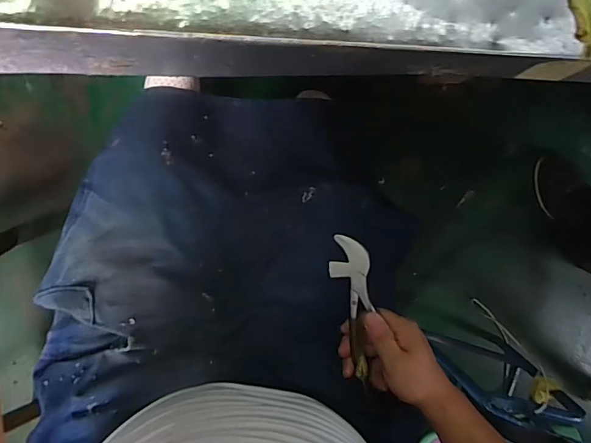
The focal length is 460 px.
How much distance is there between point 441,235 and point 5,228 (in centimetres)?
98.1

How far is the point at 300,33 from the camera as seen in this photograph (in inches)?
13.47

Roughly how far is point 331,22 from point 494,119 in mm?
814

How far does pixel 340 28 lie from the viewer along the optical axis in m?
0.34

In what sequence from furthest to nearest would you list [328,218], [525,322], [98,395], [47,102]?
[525,322] > [47,102] > [328,218] > [98,395]

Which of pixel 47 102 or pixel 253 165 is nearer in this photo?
pixel 253 165

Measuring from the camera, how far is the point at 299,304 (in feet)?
1.77

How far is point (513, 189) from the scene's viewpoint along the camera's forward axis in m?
1.10

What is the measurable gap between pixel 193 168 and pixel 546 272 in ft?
3.25

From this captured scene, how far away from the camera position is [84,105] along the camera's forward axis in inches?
39.62

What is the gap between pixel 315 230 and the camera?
54.1 centimetres

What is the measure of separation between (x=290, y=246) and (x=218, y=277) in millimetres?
92

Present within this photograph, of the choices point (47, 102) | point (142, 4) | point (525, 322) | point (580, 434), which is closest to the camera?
point (142, 4)

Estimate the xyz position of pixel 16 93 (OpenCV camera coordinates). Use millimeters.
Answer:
(-593, -272, 979)

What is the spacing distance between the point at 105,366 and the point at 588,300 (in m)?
1.19

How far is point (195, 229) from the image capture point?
0.53m

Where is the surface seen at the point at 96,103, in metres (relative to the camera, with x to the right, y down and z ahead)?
(-0.434, -0.259, 1.006)

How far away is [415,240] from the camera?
1098 mm

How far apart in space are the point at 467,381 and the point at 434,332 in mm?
365

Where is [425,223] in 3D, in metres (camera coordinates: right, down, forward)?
(0.307, 0.005, 1.089)

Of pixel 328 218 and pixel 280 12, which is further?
pixel 328 218

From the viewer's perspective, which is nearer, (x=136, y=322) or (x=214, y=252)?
(x=136, y=322)

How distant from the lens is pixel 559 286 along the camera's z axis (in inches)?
46.05
